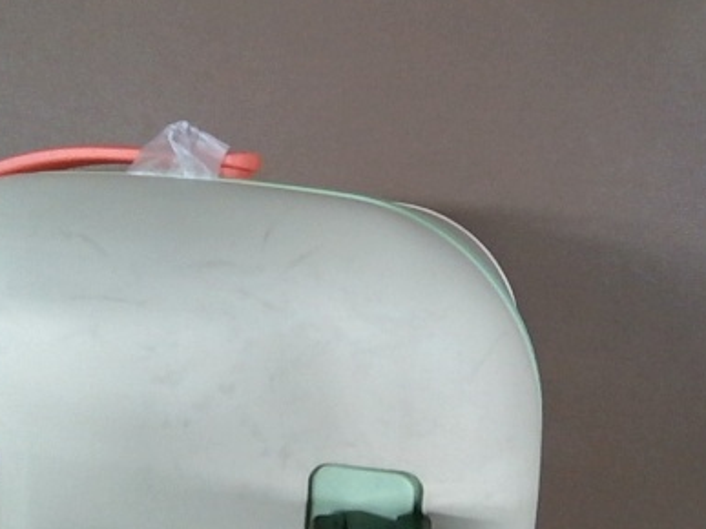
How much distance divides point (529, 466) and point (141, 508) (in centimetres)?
9.5

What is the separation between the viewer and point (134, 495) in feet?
0.569

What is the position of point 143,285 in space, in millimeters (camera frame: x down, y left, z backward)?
(5, 49, -170)

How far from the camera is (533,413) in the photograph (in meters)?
0.168

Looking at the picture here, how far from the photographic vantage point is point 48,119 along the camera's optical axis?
366 millimetres

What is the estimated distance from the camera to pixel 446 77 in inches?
12.62

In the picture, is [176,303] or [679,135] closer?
[176,303]

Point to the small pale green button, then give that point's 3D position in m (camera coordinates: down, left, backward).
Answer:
[365,491], at (0.053, -0.003, -0.162)

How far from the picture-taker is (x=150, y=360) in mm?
169

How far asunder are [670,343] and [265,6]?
244 mm

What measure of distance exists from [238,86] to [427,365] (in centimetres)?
22.4

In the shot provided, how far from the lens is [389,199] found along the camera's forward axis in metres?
0.331

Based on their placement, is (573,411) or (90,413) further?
(573,411)

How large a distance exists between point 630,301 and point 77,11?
29.8 centimetres

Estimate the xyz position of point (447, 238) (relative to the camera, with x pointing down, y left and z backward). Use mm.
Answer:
(-7, -24, -177)

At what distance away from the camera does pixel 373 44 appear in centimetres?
32.7

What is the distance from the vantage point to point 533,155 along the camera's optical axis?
315 millimetres

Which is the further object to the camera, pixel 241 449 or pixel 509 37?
pixel 509 37
